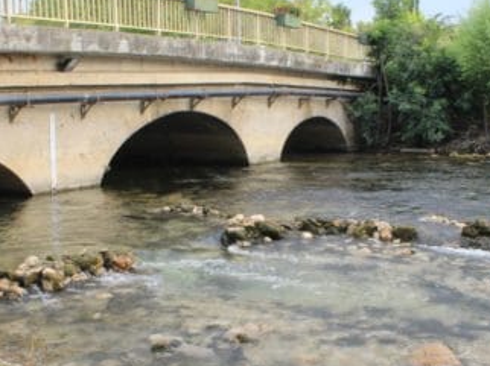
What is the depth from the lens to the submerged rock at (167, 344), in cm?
721.9
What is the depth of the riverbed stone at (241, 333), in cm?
746.5
